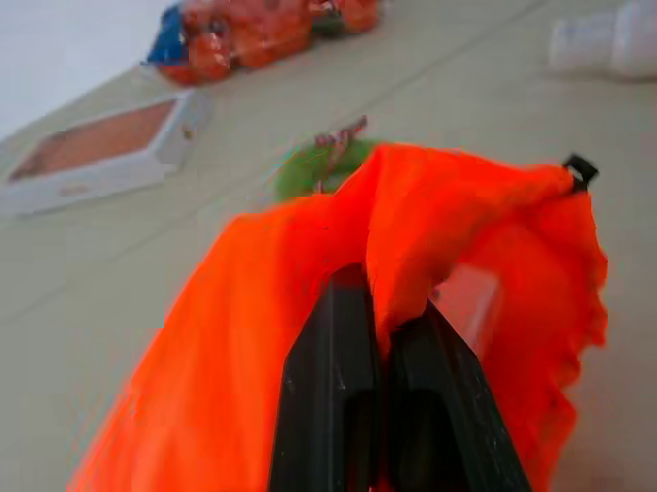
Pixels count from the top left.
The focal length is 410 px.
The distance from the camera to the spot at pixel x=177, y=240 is 25.7 cm.
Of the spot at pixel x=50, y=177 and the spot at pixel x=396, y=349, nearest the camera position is the spot at pixel x=396, y=349.
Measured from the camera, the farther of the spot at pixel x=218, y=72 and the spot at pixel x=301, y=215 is the spot at pixel x=218, y=72.
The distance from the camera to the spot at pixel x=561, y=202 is 9.9 cm.
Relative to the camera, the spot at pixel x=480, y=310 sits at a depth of 10.9 cm.
